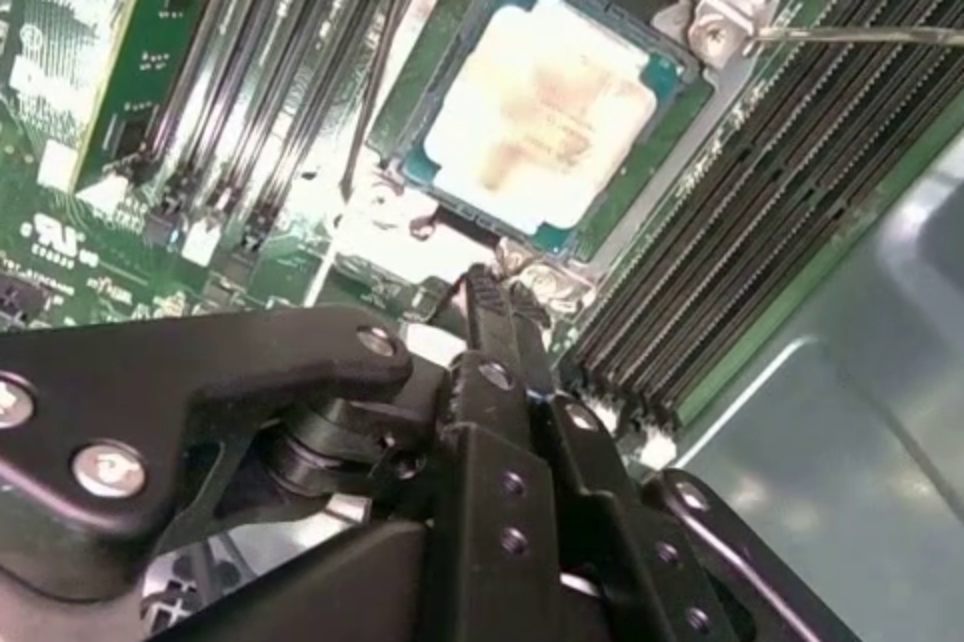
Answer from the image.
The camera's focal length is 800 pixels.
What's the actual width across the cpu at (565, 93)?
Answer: 47 millimeters
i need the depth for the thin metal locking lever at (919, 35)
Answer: 129 millimeters
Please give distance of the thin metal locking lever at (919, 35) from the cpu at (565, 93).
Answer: 70 millimeters
